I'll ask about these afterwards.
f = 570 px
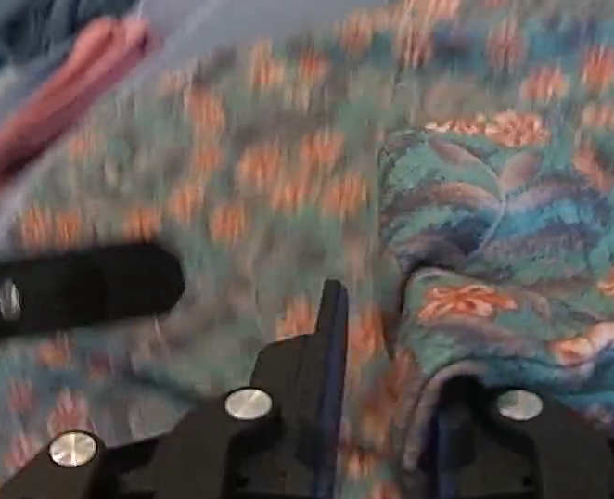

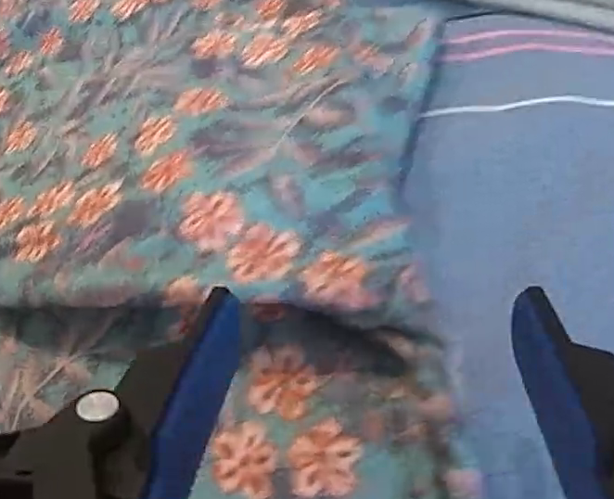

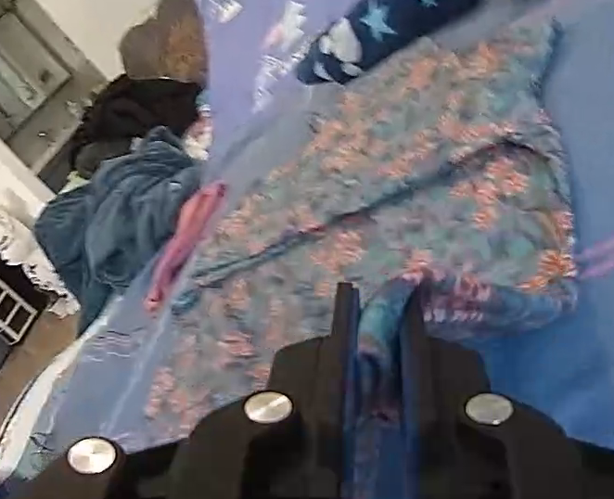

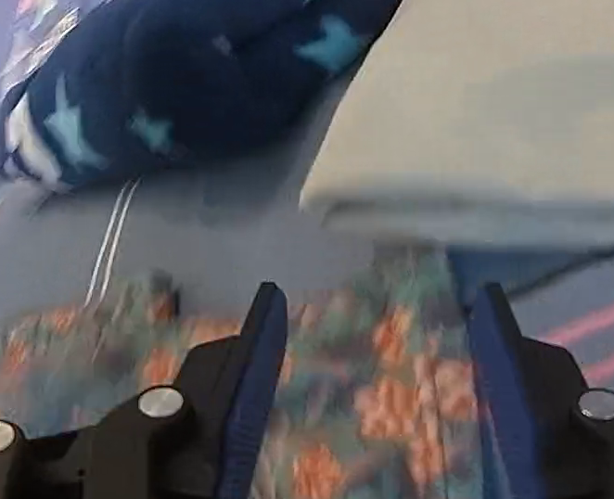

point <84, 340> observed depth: 9.6 inches.
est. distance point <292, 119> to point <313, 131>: 0.5 inches.
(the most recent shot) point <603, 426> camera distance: 2.8 inches.
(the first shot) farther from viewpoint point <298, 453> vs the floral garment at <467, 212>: The floral garment at <467, 212>.
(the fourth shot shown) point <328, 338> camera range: 7.2 inches.
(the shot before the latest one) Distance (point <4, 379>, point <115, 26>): 130.2 inches.
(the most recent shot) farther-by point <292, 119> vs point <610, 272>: 4.4 inches.
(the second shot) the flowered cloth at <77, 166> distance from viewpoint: 8.4 inches.
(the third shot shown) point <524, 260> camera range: 10.4 inches.
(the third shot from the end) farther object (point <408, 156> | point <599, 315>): Point <408, 156>.
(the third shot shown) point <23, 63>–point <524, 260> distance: 181.1 inches.
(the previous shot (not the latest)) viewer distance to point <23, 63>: 155.3 inches.
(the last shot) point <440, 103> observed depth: 6.6 inches.
